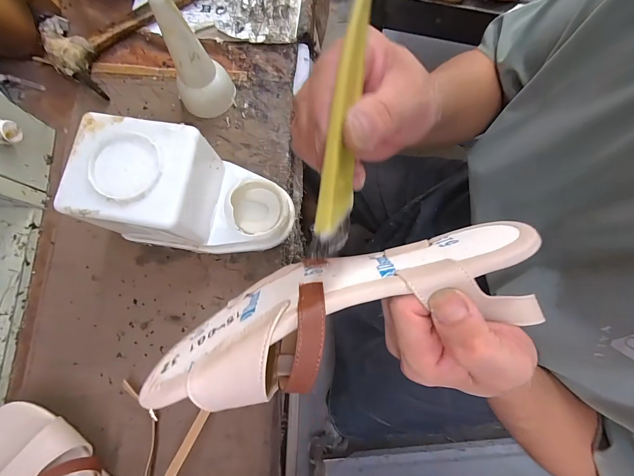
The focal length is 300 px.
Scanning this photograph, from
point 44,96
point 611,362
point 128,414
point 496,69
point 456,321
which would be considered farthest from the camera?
point 44,96

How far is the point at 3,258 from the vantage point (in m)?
0.361

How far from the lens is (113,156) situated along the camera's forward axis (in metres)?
0.271

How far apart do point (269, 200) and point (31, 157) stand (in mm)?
298

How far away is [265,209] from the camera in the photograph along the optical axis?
35.7 centimetres

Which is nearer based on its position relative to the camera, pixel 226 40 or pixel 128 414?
pixel 128 414

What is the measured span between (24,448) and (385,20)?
63.3cm

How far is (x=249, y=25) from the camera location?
42.0 cm

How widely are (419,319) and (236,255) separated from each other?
258 millimetres

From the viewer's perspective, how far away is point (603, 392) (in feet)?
0.745

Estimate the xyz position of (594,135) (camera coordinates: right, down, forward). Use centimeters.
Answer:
(20.5, -7.5, 22.3)

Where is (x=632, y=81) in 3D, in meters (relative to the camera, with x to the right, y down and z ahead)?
(0.209, -0.104, 0.200)

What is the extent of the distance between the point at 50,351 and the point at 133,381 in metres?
0.105

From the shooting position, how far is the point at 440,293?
0.517 feet

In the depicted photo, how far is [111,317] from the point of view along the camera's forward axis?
0.356 metres

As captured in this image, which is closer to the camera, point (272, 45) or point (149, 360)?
point (149, 360)

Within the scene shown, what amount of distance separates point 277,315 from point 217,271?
23.8 centimetres

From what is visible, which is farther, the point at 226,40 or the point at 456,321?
the point at 226,40

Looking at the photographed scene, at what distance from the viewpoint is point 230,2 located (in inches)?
16.99

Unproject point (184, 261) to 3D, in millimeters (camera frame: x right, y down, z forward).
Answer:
(-160, 28, 367)

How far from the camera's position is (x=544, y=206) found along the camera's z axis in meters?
0.270

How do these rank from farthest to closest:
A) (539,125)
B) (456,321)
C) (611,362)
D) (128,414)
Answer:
(128,414) → (539,125) → (611,362) → (456,321)

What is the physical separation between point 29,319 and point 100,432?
157mm
